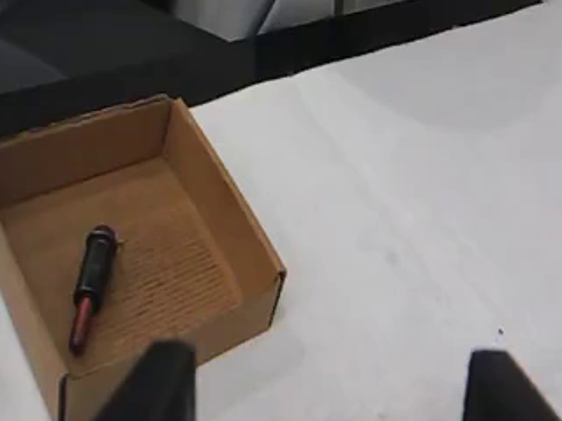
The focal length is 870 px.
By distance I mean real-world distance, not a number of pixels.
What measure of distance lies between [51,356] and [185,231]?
0.134 metres

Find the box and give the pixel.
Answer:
[184,328]

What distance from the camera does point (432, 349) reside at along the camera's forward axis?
48.4cm

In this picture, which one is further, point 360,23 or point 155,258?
point 360,23

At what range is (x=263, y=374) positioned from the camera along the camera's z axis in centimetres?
45.3

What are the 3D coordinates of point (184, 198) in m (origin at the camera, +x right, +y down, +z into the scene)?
(-0.058, -0.008, 0.529)

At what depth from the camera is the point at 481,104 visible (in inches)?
26.21

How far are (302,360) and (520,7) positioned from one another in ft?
1.548

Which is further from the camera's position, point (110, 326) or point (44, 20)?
point (44, 20)

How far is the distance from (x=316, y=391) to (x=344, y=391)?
1.5 cm

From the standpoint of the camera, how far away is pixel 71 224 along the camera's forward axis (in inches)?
19.66

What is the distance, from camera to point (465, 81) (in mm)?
683

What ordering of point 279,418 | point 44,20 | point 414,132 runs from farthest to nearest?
point 44,20 → point 414,132 → point 279,418

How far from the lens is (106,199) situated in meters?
0.517

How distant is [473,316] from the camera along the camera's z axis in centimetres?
50.8

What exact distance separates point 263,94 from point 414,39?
0.167m

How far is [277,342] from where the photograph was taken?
0.468 m

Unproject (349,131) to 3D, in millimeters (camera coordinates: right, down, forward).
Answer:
(49, -56, 612)
